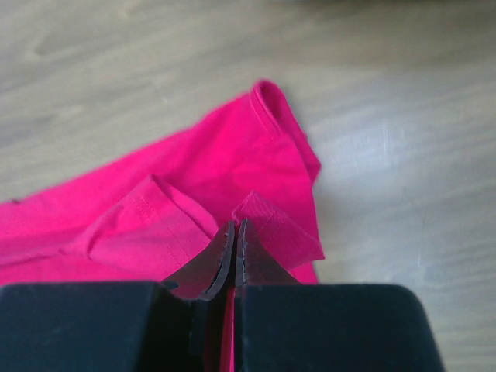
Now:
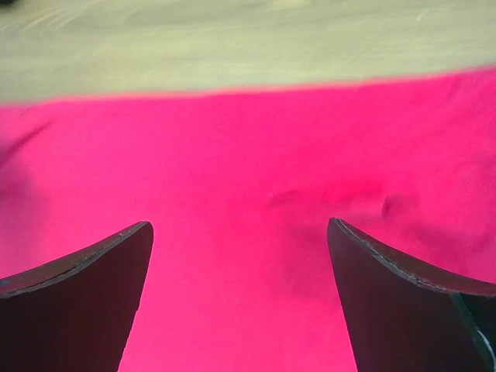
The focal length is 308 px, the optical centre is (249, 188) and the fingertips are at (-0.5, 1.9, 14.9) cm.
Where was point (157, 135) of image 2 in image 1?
out of view
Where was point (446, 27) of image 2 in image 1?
[186, 105]
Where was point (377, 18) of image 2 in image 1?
[136, 110]
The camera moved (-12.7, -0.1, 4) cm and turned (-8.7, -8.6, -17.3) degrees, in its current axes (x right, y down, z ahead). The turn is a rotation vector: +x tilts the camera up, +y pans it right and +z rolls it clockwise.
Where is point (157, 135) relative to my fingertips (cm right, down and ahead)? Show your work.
In image 1: out of view, so can't triangulate
Depth ≈ 30.5 cm
Right of the camera = (x - centre x) × depth / focal length = (157 - 249) × 30.5 / 308 = -9.1 cm
Down from the camera = (y - centre y) × depth / focal length = (135 - 188) × 30.5 / 308 = -5.2 cm
From the fingertips = (right, down, depth) - fingertips = (-9.1, -5.2, 30.5) - (-0.5, 1.9, 14.9) = (-8.6, -7.1, 15.6) cm
Between the fingers? no
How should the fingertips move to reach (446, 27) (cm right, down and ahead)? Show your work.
In image 1: (186, 105)
Lens distortion: small
Without the rotation = (186, 105) rotated by (8.7, 8.6, 17.3) degrees = (266, 45)
Disparity in x = 266 - 446 = -180 px
Pixels from centre = 266 - 249 = 17 px
Depth = (focal length × move right - pixels from centre × move ahead) / disparity = (308 × (-12.7) - 17 × 4) / (-180) = (-3911.6 - 68) / (-180) = -3979.6 / (-180) = 22.1 cm
Right of the camera ≈ 14.4 cm
Down from the camera ≈ -11.7 cm
From the fingertips = (right, down, depth) - fingertips = (14.4, -11.7, 22.1) - (-0.5, 1.9, 14.9) = (14.9, -13.6, 7.2) cm
Between the fingers? no
